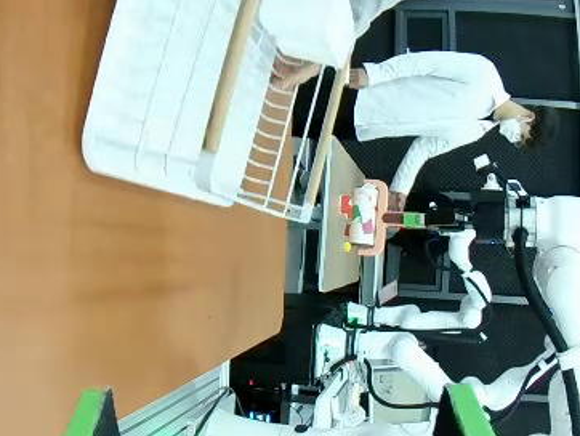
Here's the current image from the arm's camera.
Verify: point 269,292 has smaller depth from the camera than point 361,226. Answer yes or no.
No.

What is the depth value of point 511,159?
About 306.1 cm.

distance camera point 50,47
About 45.6 cm.

How big is the depth gap between point 189,268 and point 50,161?
About 30.4 cm.

What's the depth to point 146,159?
About 61.7 cm.

How far off is point 189,268 from point 146,159?
About 20.5 cm.

Let me check the distance from point 511,159 to point 361,226.
About 234.3 cm.

